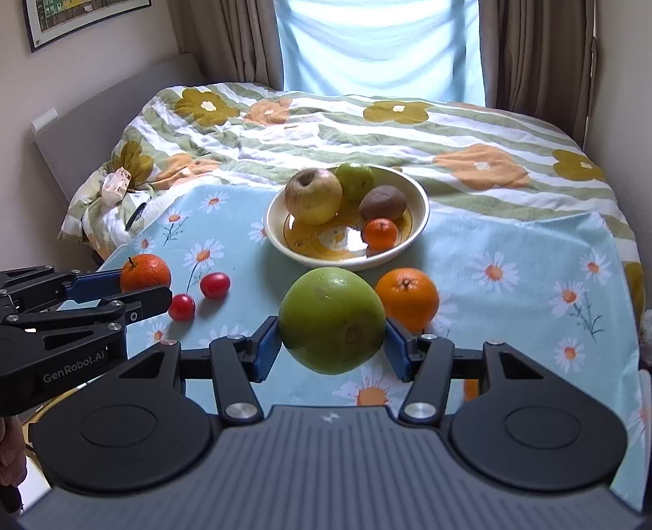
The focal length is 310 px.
Suppose a leash fixed at the camera lets a toy go as far as the green apple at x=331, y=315 at most. Could the toy get to the kiwi?
A: no
B: yes
-> A: no
For an observer way out past the green apple and the kiwi, facing the camera, which would be the foreground object, the green apple or the kiwi?
A: the kiwi
B: the green apple
-> A: the kiwi
